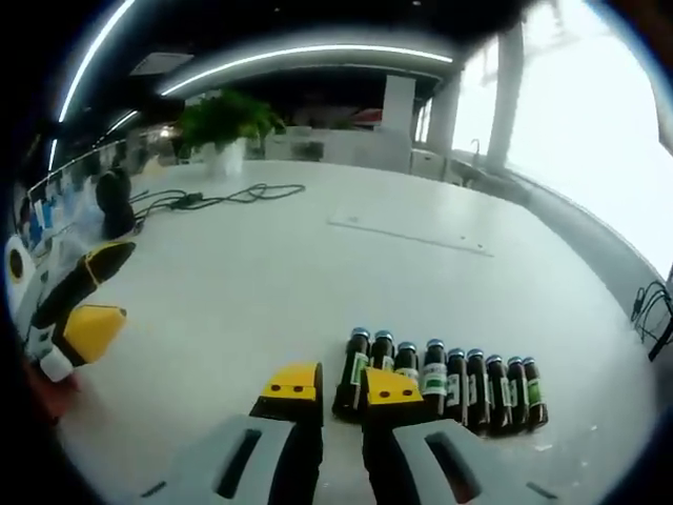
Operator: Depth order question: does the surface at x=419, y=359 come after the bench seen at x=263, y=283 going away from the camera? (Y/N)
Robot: N
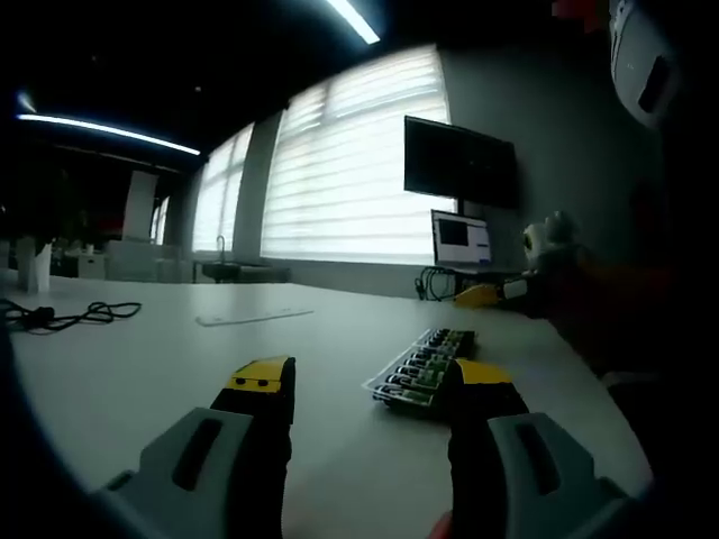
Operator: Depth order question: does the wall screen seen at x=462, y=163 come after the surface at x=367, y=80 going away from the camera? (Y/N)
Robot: N
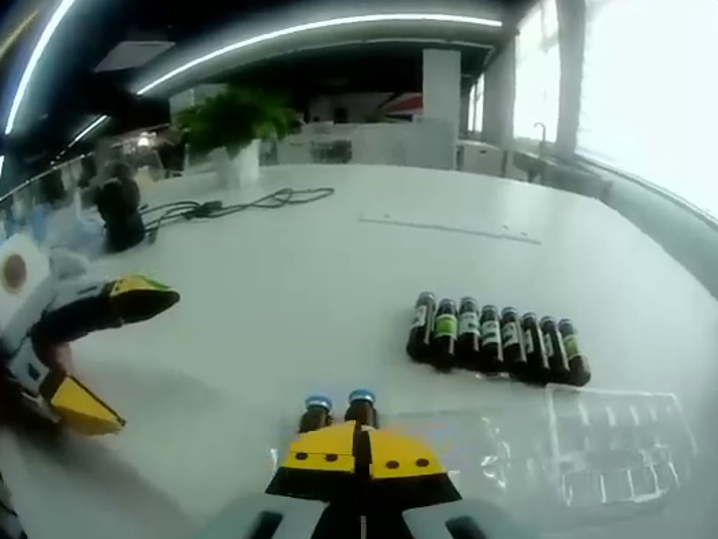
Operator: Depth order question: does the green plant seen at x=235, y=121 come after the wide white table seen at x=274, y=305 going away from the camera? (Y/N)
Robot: Y
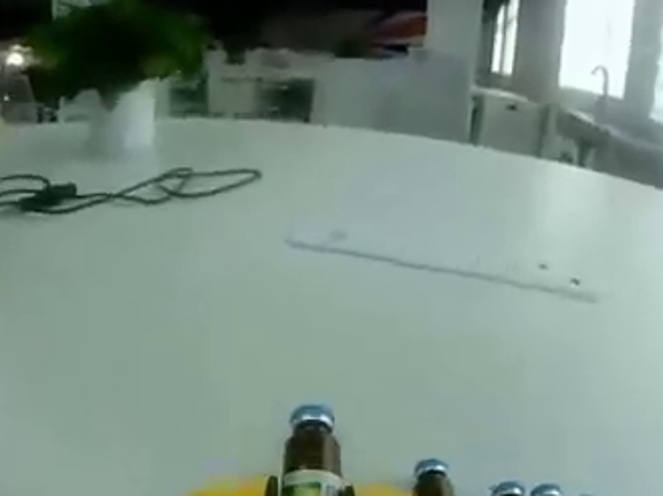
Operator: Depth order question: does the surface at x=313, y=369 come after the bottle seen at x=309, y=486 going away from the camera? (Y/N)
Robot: Y
